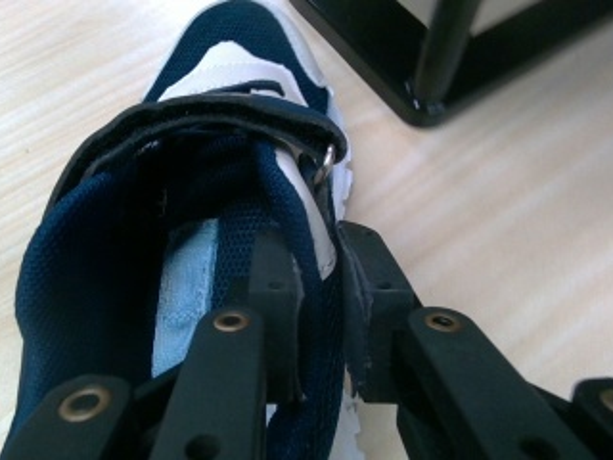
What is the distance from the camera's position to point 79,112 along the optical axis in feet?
0.696

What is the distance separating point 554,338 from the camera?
165 mm

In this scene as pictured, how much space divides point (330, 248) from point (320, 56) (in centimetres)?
15.5

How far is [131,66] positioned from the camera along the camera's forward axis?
0.223m

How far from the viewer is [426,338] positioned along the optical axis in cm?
6.8

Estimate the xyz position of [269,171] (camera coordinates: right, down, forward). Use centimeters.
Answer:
(-0.9, -1.4, 9.7)

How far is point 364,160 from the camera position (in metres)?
0.197

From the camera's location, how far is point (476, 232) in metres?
0.183

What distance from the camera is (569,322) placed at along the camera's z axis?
0.167m

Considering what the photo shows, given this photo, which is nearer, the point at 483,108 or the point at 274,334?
the point at 274,334

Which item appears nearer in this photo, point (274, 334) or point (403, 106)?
point (274, 334)

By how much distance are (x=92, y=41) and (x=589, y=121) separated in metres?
0.263

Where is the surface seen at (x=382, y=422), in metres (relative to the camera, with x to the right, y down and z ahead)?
(0.027, 0.069, 0.150)

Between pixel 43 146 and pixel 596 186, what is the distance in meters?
0.263

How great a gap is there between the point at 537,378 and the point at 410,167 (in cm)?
9.8

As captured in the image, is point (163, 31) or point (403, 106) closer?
point (403, 106)

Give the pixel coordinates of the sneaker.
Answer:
(106, 259)

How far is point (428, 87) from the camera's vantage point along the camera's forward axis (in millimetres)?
185
